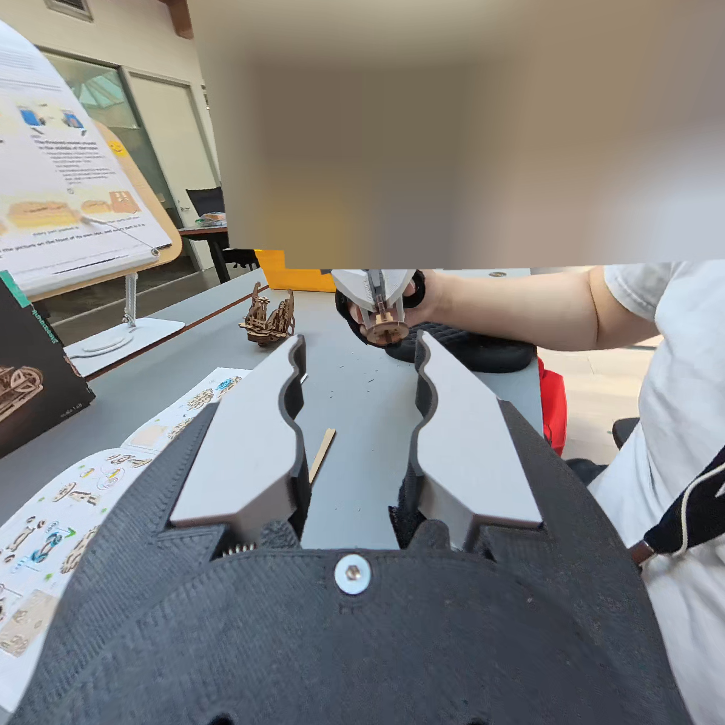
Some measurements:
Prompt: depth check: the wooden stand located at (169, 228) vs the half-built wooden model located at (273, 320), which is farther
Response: wooden stand

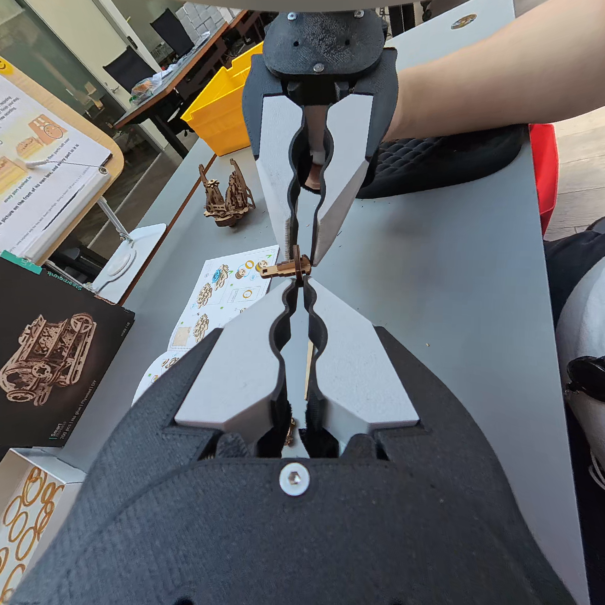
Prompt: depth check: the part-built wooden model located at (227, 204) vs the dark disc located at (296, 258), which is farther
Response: part-built wooden model

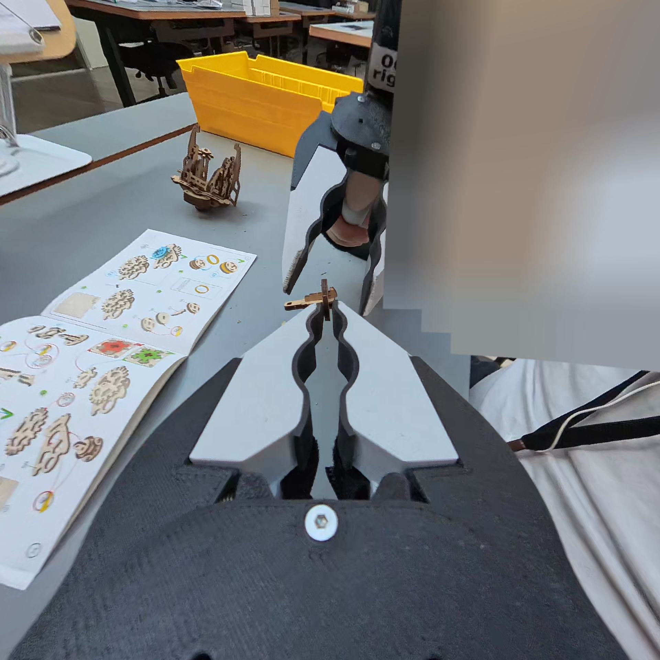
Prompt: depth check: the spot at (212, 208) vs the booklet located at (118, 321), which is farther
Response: spot at (212, 208)

